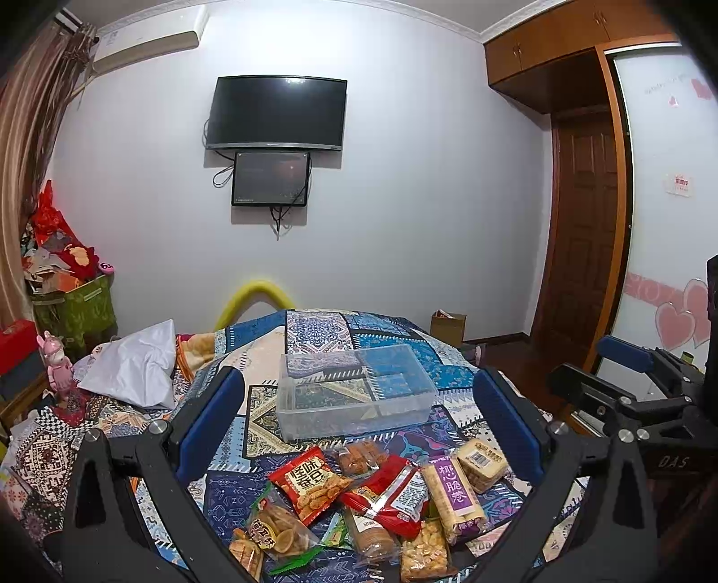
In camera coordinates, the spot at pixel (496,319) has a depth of 2.03 metres.
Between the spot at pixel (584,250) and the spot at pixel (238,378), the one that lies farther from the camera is the spot at pixel (584,250).
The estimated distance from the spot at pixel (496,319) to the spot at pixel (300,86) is 2.12 metres.
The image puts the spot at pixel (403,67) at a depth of 1.31 metres.
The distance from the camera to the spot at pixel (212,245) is 1.34 metres.
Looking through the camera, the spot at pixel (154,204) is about 1.18 metres away.
